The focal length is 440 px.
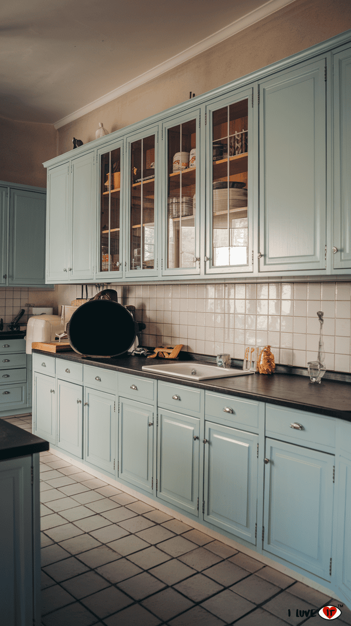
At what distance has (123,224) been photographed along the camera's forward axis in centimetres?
338

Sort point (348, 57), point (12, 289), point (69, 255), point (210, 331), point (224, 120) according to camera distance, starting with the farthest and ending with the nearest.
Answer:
point (12, 289) > point (69, 255) > point (210, 331) > point (224, 120) > point (348, 57)

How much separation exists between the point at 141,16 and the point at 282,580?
347 centimetres

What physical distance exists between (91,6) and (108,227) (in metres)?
1.48

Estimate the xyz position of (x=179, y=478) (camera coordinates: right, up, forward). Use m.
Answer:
(0.02, -0.95, 2.51)

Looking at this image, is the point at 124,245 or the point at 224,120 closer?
the point at 224,120

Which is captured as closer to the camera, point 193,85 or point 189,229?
point 189,229

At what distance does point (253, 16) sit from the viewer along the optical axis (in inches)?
113

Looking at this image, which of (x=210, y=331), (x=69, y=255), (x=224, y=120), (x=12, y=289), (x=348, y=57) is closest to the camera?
(x=348, y=57)

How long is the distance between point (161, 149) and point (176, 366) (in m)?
1.52

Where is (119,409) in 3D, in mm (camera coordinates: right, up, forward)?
(-375, -653, 2953)

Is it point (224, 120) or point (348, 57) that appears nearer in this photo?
point (348, 57)

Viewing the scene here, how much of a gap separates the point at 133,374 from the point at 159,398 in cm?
27

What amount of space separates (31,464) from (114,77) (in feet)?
11.6

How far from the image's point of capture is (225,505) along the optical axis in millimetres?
2248

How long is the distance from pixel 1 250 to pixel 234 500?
3.72 metres

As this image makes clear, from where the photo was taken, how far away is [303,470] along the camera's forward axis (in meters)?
1.90

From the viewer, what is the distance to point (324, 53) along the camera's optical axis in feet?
6.95

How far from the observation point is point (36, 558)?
4.69ft

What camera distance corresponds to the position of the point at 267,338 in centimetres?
277

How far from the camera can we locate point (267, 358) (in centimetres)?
261

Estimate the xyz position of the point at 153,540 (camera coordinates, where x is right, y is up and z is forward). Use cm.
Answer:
(-12, -123, 236)

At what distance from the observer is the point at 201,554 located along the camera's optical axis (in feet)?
7.32
